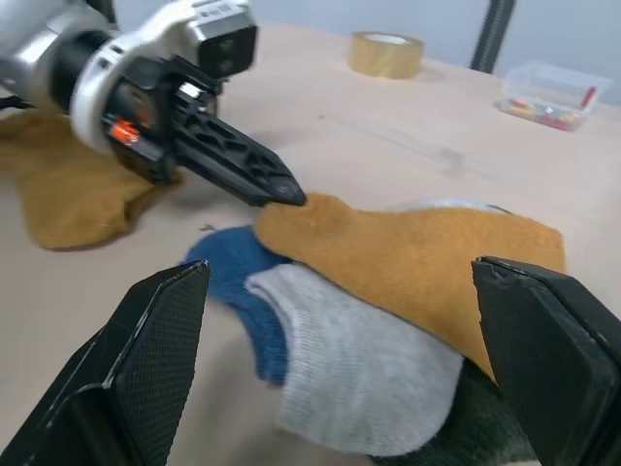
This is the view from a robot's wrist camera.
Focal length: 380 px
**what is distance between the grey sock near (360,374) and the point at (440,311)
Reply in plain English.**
Around 4.2 cm.

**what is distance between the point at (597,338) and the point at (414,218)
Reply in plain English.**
Around 13.2 cm.

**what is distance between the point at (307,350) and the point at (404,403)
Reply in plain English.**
Around 3.7 cm.

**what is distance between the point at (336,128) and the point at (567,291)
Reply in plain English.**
Around 31.6 cm.

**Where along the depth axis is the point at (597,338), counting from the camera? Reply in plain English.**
The depth is 6.1 cm.

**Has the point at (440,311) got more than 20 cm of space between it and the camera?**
no

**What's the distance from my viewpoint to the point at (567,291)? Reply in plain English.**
Roughly 7.1 cm.

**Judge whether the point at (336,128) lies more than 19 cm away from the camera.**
yes

